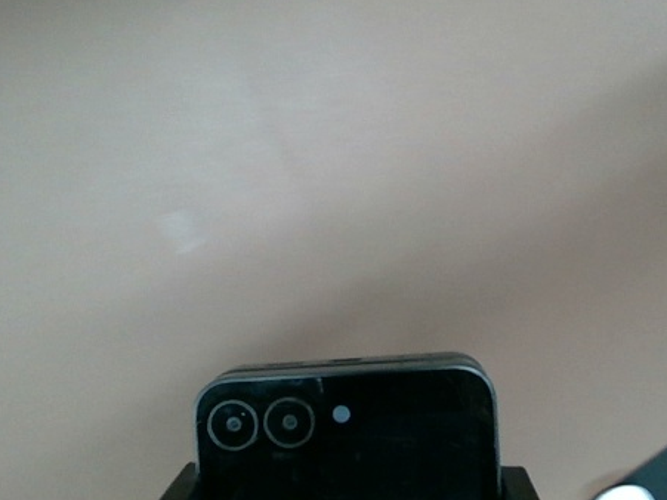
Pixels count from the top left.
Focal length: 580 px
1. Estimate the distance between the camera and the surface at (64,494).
46.7 centimeters
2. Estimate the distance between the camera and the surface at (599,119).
47.1 centimeters
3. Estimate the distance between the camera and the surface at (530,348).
48.9 centimeters
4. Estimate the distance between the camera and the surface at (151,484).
47.2 centimeters
